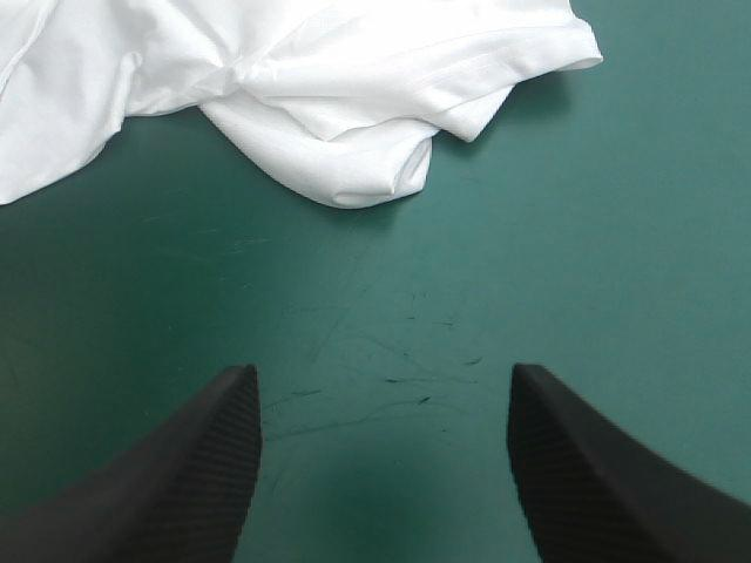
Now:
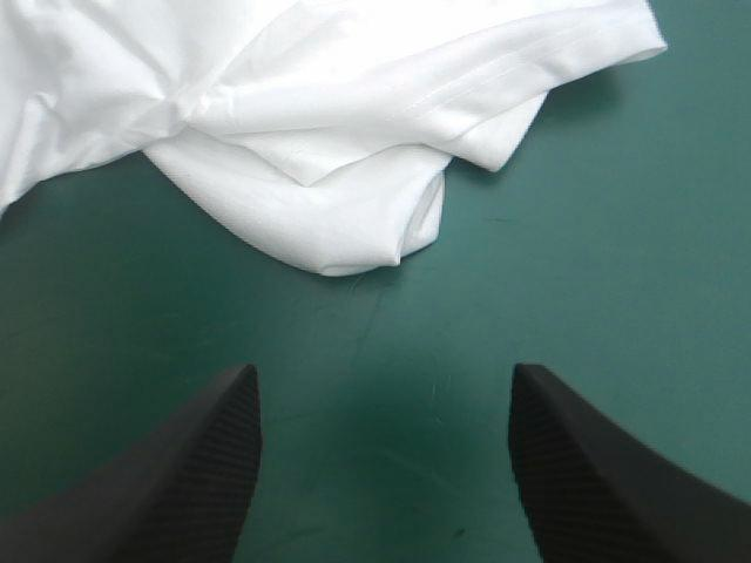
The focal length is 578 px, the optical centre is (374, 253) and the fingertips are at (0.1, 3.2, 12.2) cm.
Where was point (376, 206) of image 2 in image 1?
[378, 153]
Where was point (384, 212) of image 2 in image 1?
[384, 157]
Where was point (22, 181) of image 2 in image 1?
[121, 116]
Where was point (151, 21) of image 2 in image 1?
[218, 9]
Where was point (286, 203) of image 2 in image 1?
[309, 149]
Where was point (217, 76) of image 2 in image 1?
[266, 52]
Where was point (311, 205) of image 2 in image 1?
[328, 151]
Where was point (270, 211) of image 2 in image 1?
[296, 155]
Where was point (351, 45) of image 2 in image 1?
[369, 38]
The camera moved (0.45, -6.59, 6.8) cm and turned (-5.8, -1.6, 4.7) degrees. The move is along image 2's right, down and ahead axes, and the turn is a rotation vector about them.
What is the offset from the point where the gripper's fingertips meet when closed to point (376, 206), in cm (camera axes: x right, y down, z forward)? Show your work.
Match in image 1: (378, 153)
Lens distortion: small
With the camera's turn undone = (378, 153) rotated by (5.8, 1.6, -4.7) degrees = (384, 91)
Shift in y = 91 − 206 = -115 px
Pixels from centre = 91 − 253 = -162 px
Depth = (focal length × move down − pixels from centre × move ahead) / shift = (578 × (-6.59) − (-162) × 6.8) / (-115) = (-3809.02 − (-1101.6)) / (-115) = -2707.42 / (-115) = 23.5 cm
Right of the camera = (x − centre x) × depth / focal length = (376 − 374) × 23.5 / 578 = 0.1 cm
Down from the camera = (y − centre y) × depth / focal length = (206 − 253) × 23.5 / 578 = -1.9 cm
From the fingertips = (right, down, depth) − fingertips = (0.1, -1.9, 23.5) − (0.1, 3.2, 12.2) = (0.0, -5.1, 11.3) cm
Between the fingers? no
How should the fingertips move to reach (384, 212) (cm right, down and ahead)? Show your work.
Match in image 1: (384, 157)
Lens distortion: small
With the camera's turn undone = (384, 157) rotated by (5.8, 1.6, -4.7) degrees = (390, 94)
Shift in y = 94 − 212 = -118 px
Pixels from centre = 94 − 253 = -159 px
Depth = (focal length × move down − pixels from centre × move ahead) / shift = (578 × (-6.59) − (-159) × 6.8) / (-118) = (-3809.02 − (-1081.2)) / (-118) = -2727.82 / (-118) = 23.1 cm
Right of the camera = (x − centre x) × depth / focal length = (384 − 374) × 23.1 / 578 = 0.4 cm
Down from the camera = (y − centre y) × depth / focal length = (212 − 253) × 23.1 / 578 = -1.6 cm
From the fingertips = (right, down, depth) − fingertips = (0.4, -1.6, 23.1) − (0.1, 3.2, 12.2) = (0.3, -4.8, 10.9) cm
Between the fingers? no
